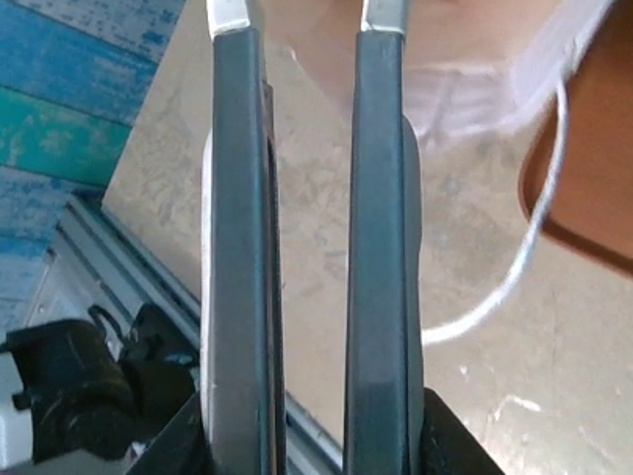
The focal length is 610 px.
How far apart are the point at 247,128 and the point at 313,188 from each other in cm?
36.6

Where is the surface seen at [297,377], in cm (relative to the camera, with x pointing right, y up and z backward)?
(-1.4, -9.9, -44.1)

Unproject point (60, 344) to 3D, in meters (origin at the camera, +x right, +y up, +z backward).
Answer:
(-0.173, -0.072, -0.412)

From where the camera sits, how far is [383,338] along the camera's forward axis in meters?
0.08

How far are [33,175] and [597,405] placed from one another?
0.59 metres

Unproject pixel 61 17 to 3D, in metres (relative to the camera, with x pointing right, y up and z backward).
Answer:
(-0.258, 0.223, -0.604)

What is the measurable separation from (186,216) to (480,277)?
0.955 ft

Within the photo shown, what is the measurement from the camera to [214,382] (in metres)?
0.08

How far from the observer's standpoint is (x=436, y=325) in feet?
1.23

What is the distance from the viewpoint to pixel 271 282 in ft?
0.28

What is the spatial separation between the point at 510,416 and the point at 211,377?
0.956 ft

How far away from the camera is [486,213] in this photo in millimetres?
363

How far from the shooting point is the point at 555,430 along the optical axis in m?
0.32

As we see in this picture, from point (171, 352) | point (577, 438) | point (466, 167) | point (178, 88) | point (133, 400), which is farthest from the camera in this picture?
point (178, 88)

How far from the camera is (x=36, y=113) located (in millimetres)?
634

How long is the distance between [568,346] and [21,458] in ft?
1.09

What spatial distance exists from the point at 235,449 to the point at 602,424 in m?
0.28

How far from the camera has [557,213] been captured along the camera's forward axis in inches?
13.08

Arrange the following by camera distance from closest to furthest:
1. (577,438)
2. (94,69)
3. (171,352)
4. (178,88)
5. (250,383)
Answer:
(250,383), (577,438), (171,352), (178,88), (94,69)

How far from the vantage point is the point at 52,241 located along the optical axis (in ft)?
2.35

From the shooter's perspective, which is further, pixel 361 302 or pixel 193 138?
pixel 193 138

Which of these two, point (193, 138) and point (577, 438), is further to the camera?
point (193, 138)
